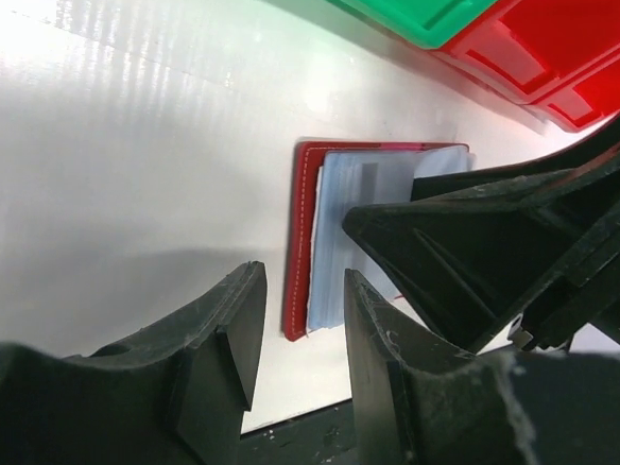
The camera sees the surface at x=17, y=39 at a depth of 4.6 inches.
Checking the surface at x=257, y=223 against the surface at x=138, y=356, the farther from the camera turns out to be the surface at x=257, y=223.
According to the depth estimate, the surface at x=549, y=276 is 5.4 inches from the camera.
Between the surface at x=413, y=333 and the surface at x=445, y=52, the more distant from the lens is the surface at x=445, y=52.
